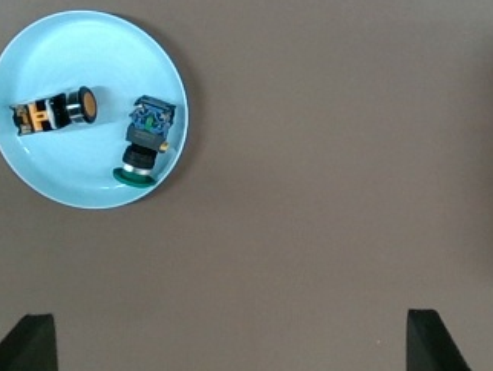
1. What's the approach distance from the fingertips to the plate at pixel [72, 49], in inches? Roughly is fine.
about 15in
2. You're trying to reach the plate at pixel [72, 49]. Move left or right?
left
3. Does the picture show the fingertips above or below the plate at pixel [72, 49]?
below
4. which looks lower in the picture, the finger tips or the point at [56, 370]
the point at [56, 370]
